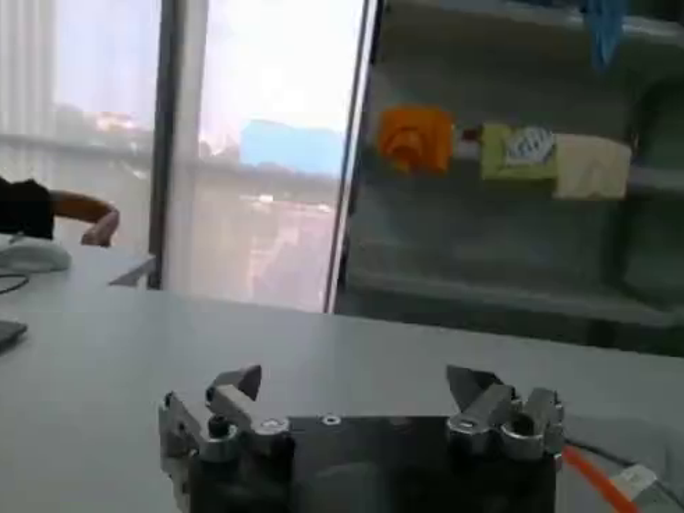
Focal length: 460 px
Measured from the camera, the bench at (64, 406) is 34.6 cm away.
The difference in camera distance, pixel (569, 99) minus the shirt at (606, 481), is 118.4 cm.
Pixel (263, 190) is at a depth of 175.4 cm.
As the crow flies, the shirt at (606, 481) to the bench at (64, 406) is 41.9 cm.
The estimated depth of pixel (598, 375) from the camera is 57.2 cm.
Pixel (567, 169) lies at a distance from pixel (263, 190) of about 104.6 cm.
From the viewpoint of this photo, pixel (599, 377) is 56.7 cm away.
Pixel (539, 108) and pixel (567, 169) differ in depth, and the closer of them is pixel (567, 169).
